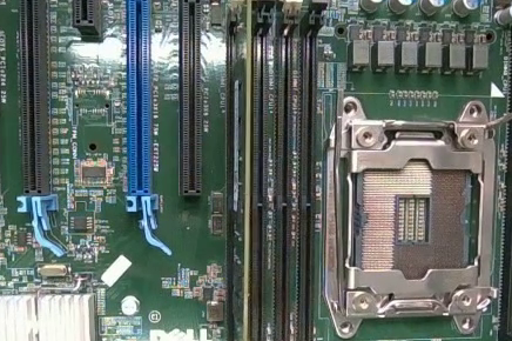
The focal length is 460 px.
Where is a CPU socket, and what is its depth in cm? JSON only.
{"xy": [409, 185], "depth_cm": 19.7}
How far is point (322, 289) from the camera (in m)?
0.199
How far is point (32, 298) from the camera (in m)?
0.184
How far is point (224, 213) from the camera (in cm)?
19.4
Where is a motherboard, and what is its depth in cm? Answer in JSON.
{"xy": [221, 147], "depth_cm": 19.2}
